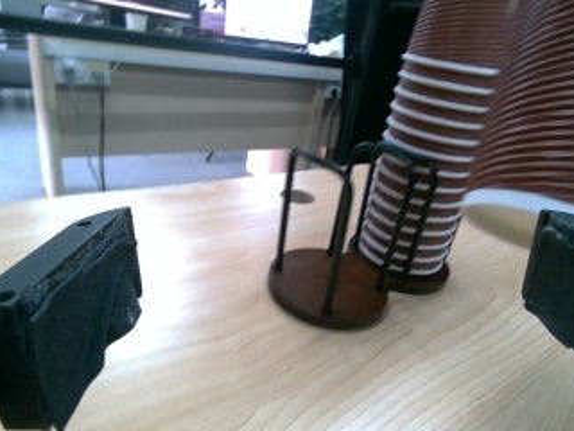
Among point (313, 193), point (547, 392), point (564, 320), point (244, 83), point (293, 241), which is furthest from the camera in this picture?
point (244, 83)

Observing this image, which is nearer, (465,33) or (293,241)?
(465,33)

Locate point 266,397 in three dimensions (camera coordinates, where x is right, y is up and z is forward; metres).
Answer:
(-0.013, -0.114, 0.242)

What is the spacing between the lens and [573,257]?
0.077 meters

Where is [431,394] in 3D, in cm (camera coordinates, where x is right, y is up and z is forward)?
(9.8, -12.2, 26.3)

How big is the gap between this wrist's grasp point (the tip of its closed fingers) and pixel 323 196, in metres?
0.455

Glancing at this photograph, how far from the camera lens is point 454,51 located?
0.288 m

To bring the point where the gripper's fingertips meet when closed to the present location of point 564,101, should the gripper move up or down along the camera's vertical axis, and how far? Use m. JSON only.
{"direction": "up", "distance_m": 0.044}

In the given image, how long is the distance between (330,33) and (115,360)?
2148 mm

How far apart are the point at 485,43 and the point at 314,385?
26.9 cm

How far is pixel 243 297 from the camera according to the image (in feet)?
1.079

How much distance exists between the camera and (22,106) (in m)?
3.138

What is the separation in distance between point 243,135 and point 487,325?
159.7 centimetres

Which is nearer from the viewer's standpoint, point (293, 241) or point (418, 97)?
point (418, 97)

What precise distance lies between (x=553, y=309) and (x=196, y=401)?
208 mm

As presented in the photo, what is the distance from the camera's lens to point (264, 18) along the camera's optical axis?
6.488 feet

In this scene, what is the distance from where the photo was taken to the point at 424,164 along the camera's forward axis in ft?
1.037

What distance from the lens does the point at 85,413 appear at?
0.215m

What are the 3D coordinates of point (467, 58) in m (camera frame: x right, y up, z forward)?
(0.134, 0.116, 0.285)

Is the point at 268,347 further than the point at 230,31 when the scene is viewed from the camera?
No

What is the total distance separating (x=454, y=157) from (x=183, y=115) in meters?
1.459

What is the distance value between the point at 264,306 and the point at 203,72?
4.778 ft

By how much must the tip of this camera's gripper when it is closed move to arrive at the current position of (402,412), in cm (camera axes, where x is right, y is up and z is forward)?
(6.3, -12.3, 13.5)

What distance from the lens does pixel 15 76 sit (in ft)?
9.616

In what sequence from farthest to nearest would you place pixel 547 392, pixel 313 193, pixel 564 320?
pixel 313 193 > pixel 547 392 > pixel 564 320

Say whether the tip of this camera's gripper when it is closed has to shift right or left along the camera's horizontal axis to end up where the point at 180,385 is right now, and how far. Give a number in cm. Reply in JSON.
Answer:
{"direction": "left", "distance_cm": 7.7}

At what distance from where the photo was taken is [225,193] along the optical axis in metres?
0.522
